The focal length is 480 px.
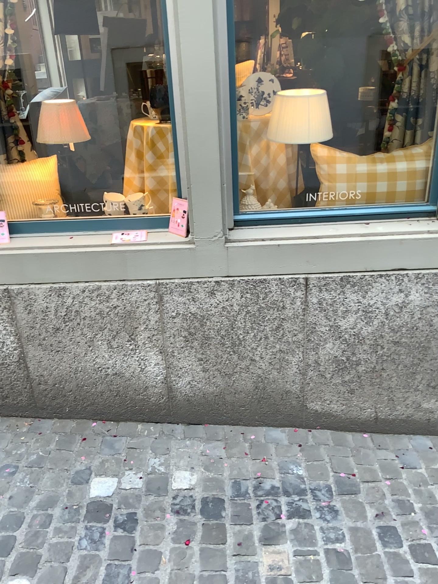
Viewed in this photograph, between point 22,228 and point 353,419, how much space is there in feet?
5.66

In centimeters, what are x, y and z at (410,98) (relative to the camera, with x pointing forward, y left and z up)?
(208, -83, 80)

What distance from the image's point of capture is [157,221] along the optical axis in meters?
2.09

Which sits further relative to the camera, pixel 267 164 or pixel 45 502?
pixel 267 164

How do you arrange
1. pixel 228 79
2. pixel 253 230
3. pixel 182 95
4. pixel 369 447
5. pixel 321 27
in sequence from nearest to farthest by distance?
pixel 182 95 → pixel 228 79 → pixel 253 230 → pixel 369 447 → pixel 321 27

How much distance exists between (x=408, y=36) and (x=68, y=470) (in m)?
2.28

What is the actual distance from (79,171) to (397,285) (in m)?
2.53

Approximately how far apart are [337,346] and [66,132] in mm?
1476

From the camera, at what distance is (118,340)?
212 cm

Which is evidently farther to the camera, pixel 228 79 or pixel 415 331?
pixel 415 331

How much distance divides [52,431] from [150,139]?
140cm

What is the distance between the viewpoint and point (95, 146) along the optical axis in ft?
11.3

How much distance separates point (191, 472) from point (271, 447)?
0.38 m

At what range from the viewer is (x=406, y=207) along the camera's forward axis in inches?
81.4

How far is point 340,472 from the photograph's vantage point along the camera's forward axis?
204 cm

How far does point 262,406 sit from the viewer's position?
2240mm

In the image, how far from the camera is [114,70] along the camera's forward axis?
3234 mm

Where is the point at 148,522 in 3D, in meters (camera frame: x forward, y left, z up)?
(1.77, 0.26, -0.87)

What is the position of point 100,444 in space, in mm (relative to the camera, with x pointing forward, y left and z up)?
(2121, 516, -698)

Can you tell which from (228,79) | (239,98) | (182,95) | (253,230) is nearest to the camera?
(182,95)

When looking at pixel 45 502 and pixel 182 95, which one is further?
pixel 45 502

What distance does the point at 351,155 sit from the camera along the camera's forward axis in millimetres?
2117

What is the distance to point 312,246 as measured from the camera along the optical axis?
6.42ft
